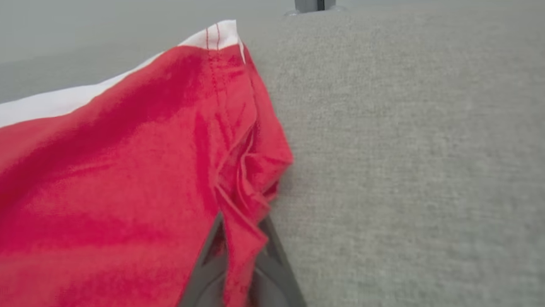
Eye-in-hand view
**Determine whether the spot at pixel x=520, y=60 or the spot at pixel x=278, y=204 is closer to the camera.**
The spot at pixel x=278, y=204.

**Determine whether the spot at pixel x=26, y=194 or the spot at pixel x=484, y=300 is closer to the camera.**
The spot at pixel x=484, y=300.

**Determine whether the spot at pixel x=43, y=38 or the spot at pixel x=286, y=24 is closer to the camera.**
The spot at pixel x=286, y=24.

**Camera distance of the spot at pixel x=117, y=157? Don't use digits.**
Fourteen centimetres.

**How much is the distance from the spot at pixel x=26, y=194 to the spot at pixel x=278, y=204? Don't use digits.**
Twelve centimetres.

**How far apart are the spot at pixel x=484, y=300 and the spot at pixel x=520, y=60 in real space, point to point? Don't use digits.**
Twelve centimetres.

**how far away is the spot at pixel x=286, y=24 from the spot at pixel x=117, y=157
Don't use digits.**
Fifteen centimetres.

